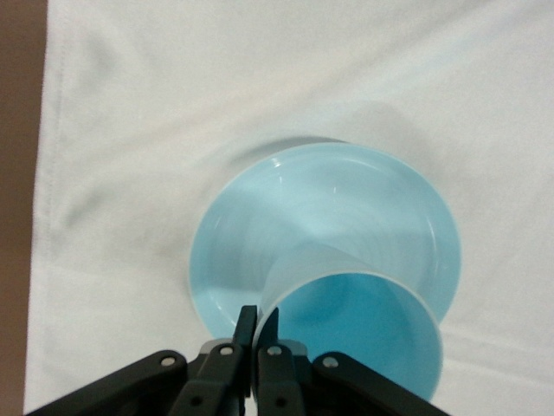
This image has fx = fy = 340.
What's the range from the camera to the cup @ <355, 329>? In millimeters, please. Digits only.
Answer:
197
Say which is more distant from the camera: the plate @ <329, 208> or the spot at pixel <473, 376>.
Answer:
spot at pixel <473, 376>
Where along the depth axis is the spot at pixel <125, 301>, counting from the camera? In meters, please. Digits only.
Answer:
0.256
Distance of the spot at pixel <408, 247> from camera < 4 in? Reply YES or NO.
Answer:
NO
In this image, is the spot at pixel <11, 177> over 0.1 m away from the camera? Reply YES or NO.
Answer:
YES
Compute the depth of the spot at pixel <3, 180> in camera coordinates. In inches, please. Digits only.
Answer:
8.8
